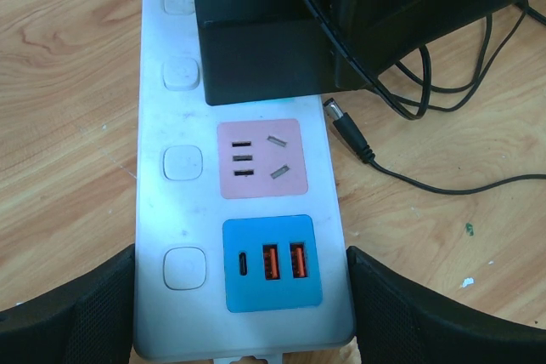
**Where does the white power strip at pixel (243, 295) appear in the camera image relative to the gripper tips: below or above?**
In the camera image, the white power strip at pixel (243, 295) is below the gripper tips.

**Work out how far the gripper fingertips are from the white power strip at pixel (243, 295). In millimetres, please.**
About 25 mm from the white power strip at pixel (243, 295).

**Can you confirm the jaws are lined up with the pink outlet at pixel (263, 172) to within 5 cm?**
yes

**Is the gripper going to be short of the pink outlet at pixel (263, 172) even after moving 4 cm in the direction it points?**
no

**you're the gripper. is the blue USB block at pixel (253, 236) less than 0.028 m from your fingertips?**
yes

